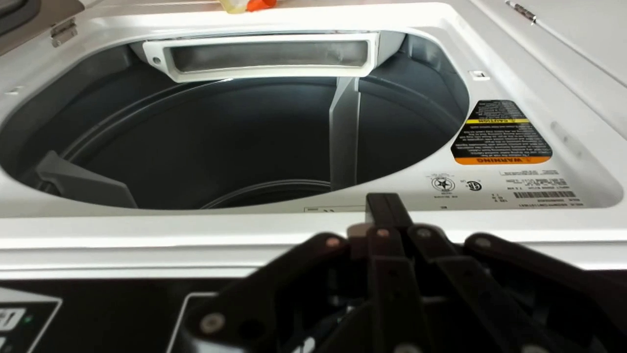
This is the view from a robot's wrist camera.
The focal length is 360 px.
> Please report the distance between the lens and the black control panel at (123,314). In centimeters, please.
18.4cm
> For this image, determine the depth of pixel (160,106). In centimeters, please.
69.9cm
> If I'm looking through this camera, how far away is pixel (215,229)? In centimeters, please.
22.4cm
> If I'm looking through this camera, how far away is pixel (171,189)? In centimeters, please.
78.3cm
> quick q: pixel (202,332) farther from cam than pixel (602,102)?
No
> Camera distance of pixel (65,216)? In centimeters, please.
26.3cm
